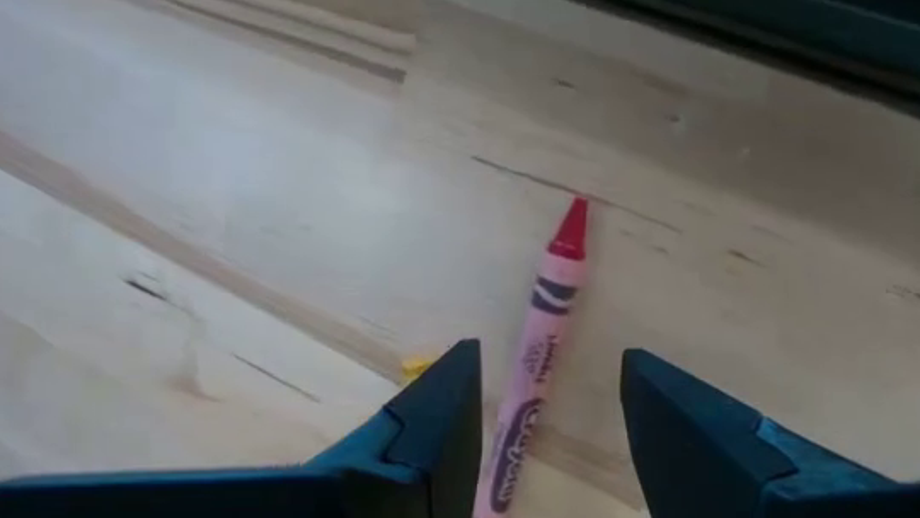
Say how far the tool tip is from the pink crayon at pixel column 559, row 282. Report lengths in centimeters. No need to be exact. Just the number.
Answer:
2
